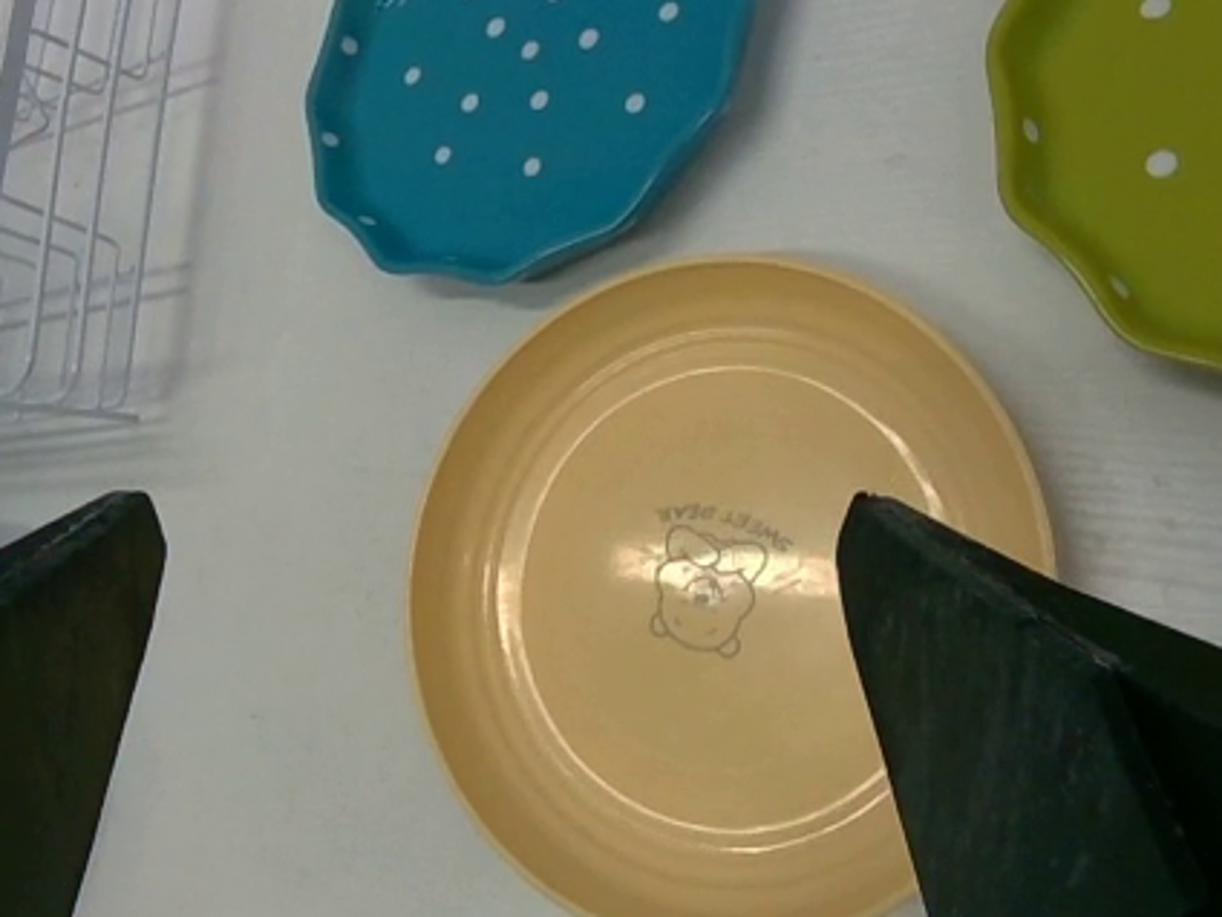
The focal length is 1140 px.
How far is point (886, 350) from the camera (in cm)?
32.6
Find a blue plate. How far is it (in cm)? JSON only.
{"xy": [537, 38], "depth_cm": 43.9}
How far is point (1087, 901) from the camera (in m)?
0.084
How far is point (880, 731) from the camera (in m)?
0.132
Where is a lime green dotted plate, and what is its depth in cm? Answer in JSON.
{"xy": [1209, 33], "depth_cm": 30.9}
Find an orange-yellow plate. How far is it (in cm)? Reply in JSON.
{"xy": [638, 687], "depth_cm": 35.1}
